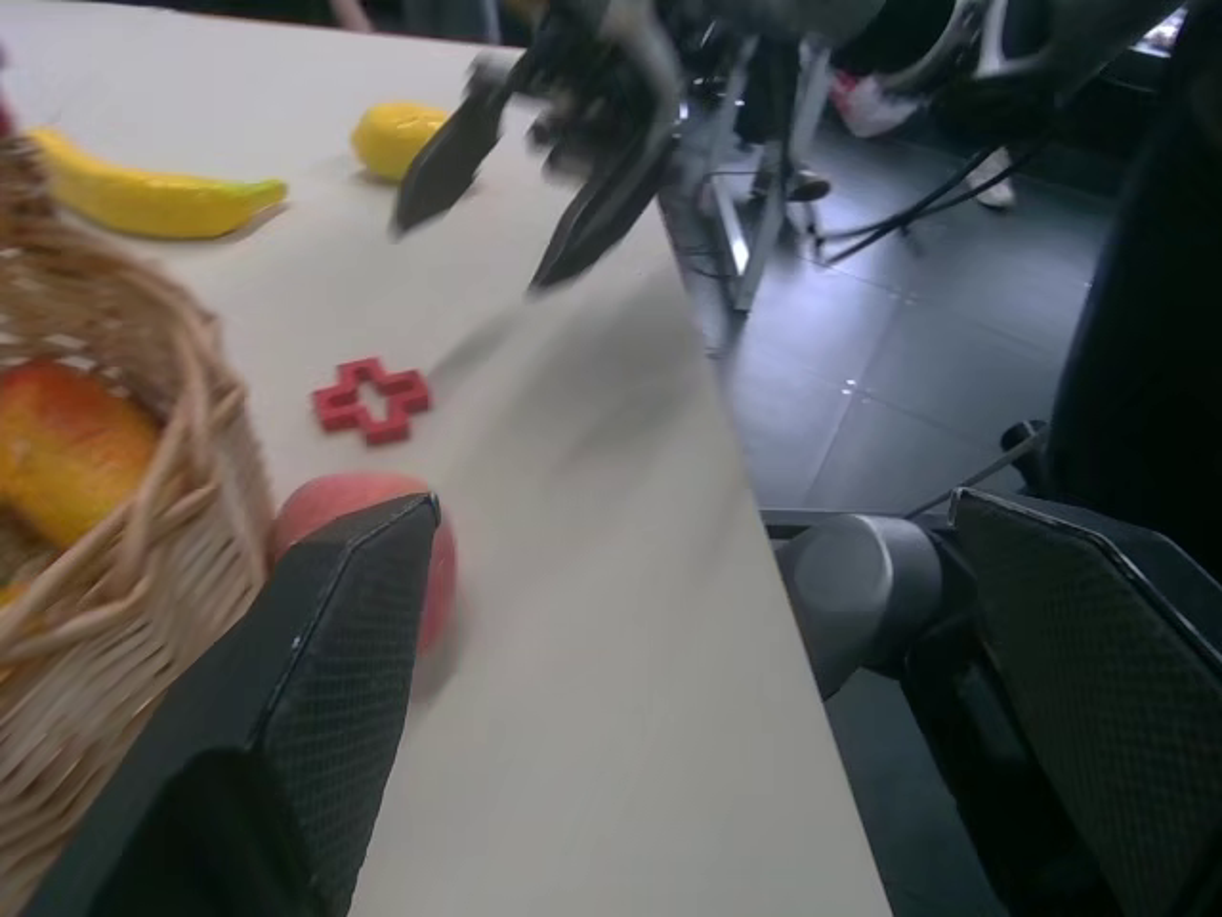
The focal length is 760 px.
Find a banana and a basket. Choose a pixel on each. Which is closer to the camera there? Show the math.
Banana: pixel (392, 132), depth ≈ 47.7 cm
Basket: pixel (111, 621), depth ≈ 15.2 cm
Comparison: 15.2 < 47.7
Closer to the camera: basket
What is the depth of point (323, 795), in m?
0.063
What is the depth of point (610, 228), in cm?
29.1
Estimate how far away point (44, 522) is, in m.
0.241
